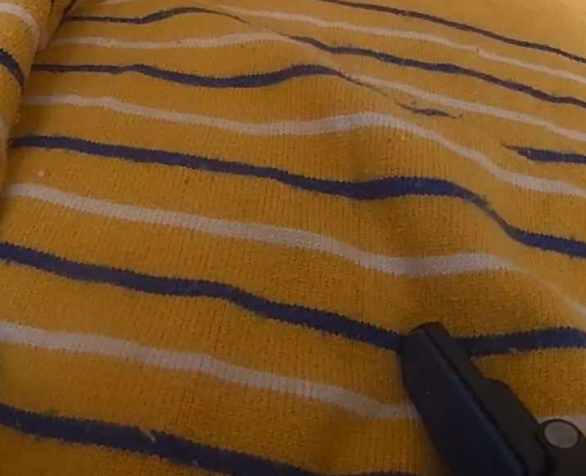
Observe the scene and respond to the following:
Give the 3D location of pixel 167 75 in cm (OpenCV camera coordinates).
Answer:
(-4.1, -5.5, 15.9)

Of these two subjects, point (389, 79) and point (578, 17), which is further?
point (578, 17)

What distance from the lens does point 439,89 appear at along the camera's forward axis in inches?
6.86

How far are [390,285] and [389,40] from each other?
11.8cm

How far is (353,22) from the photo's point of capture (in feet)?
0.655

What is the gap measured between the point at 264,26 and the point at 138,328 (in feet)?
0.466

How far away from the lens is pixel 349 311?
0.114 metres

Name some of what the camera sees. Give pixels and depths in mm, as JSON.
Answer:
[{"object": "yellow sweater", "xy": [278, 204], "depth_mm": 129}]

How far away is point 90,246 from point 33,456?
5.3cm

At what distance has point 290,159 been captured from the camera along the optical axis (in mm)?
139

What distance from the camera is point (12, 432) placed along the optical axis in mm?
79

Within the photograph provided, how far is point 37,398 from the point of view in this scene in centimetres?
8.5

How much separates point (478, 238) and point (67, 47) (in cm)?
15.8

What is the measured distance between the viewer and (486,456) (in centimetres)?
7.7

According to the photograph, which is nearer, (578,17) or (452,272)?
(452,272)

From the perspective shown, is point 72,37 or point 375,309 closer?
point 375,309

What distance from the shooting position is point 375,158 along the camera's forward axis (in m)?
0.135

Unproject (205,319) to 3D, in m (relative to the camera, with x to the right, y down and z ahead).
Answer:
(-0.018, 0.018, 0.105)
